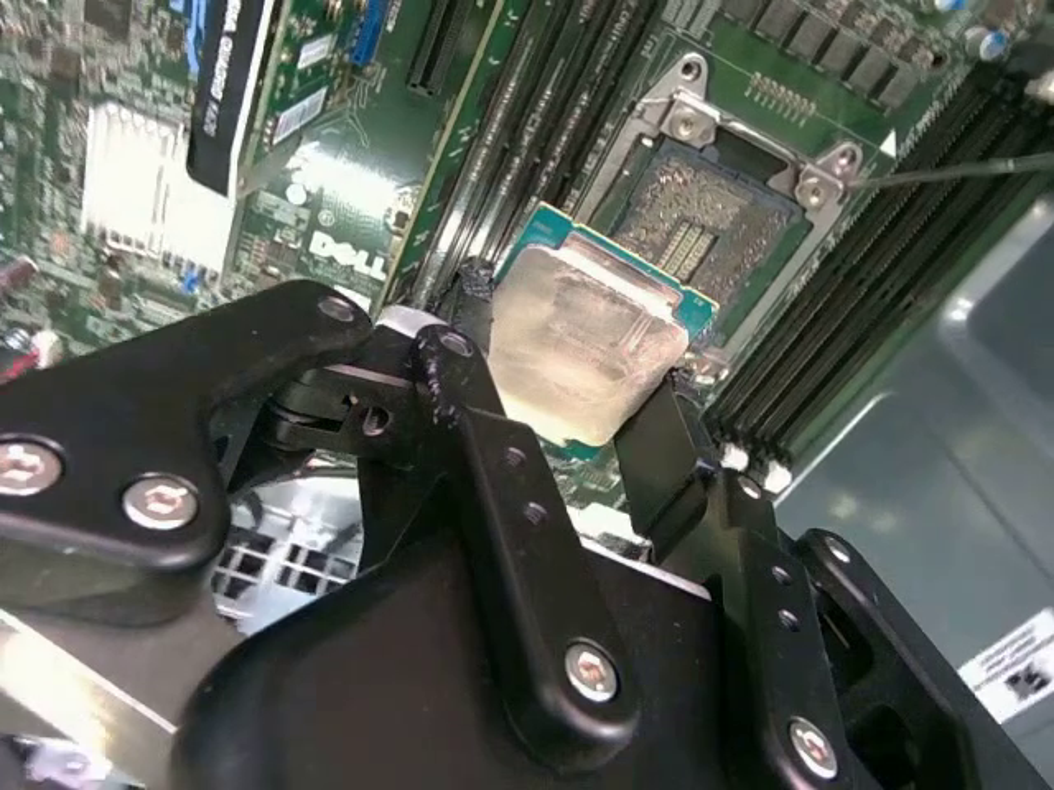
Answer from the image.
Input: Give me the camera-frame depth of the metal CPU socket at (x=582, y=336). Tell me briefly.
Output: Approximately 141mm.
